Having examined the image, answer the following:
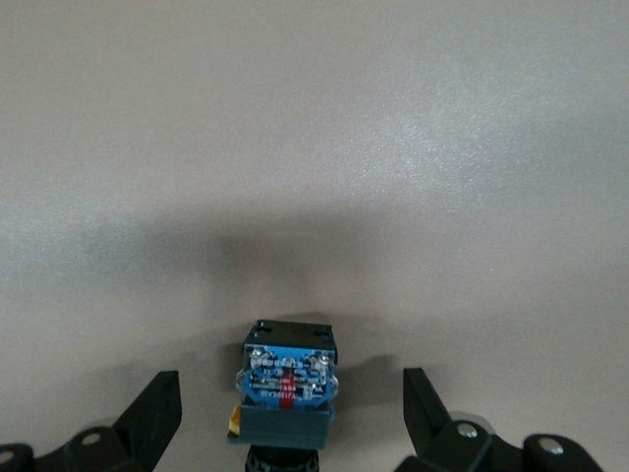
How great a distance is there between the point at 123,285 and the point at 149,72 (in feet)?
0.291

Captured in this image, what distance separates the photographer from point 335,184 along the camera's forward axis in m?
0.153

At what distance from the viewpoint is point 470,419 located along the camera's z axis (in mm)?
161

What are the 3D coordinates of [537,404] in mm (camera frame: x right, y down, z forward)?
(93, 70, 159)

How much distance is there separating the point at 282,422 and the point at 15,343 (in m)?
0.126

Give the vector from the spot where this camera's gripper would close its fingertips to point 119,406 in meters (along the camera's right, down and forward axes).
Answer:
(-0.076, 0.015, 0.003)

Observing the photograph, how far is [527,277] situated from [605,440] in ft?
0.256

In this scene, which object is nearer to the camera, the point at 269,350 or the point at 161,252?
the point at 269,350

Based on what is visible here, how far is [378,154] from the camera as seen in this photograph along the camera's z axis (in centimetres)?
15.1

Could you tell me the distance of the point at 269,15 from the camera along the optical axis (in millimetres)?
147

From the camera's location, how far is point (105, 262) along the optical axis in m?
0.160

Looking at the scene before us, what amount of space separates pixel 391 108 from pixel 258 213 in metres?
0.067

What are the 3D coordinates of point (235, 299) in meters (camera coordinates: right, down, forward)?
(-0.034, 0.026, 0.160)

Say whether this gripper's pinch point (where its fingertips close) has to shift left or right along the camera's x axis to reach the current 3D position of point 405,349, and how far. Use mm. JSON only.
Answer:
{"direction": "right", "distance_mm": 48}

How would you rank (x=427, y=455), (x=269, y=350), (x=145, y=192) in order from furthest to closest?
(x=145, y=192)
(x=269, y=350)
(x=427, y=455)

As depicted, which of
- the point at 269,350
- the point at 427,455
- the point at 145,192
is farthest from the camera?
the point at 145,192

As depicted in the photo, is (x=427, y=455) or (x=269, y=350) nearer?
(x=427, y=455)

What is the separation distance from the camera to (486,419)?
16.0 cm

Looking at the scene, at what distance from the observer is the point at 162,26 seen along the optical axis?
149 mm

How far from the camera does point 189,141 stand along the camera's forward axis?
0.504 ft

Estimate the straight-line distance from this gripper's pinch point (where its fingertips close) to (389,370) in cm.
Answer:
4.2

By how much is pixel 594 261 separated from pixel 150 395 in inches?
6.91

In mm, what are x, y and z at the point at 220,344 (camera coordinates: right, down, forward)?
(-41, 46, 162)

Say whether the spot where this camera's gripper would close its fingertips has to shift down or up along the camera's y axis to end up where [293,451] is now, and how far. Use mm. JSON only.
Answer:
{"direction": "down", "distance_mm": 21}

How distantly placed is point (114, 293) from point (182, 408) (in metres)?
0.058

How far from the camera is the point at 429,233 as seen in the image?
0.154 meters

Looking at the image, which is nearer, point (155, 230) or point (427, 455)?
point (427, 455)
